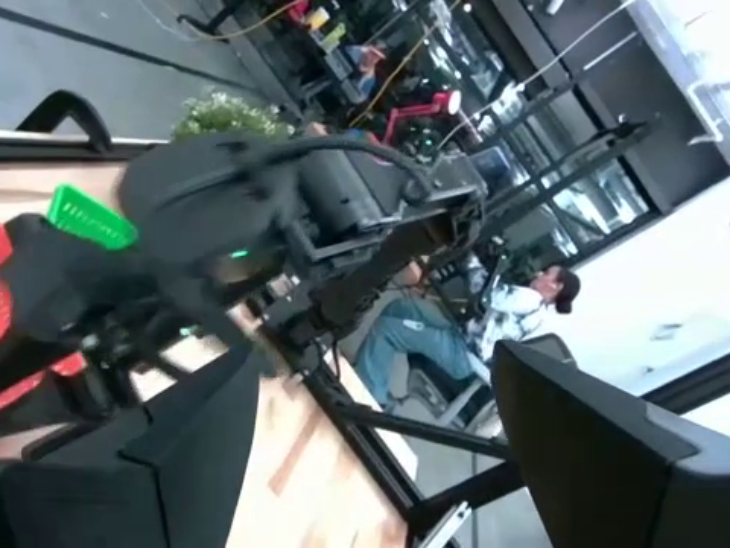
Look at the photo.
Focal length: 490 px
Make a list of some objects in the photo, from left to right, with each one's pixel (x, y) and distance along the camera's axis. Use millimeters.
- green potted plant: [216, 111]; 611 mm
- red desk lamp: [449, 101]; 2974 mm
- office chair: [461, 404]; 2787 mm

